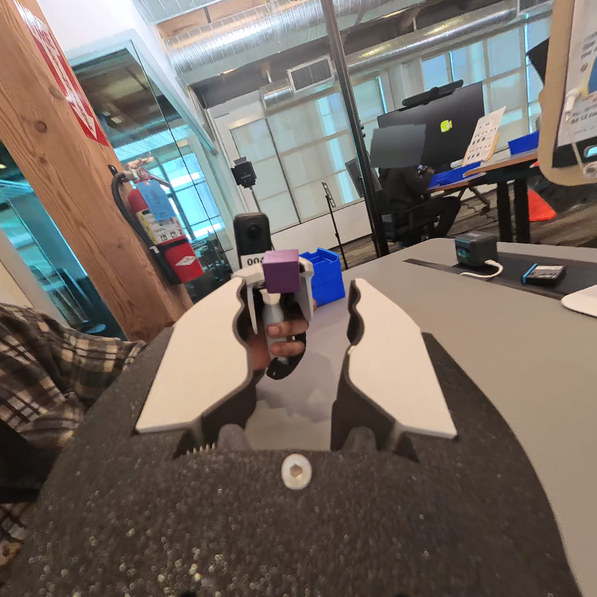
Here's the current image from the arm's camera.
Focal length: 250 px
Input: is the point at (20, 339) closer than 8 inches to the camera
Output: No
Input: Tell me if the point at (191, 85) is farther away than the point at (320, 330).
Output: Yes
Input: Distance to the point at (108, 219) exceeds distance to the point at (45, 317) by how much?
Output: 13.1 inches
Input: distance camera the point at (184, 224)
Output: 174.4 inches
Input: Is it more than 400 inches from the camera to the point at (236, 188)?
Output: No
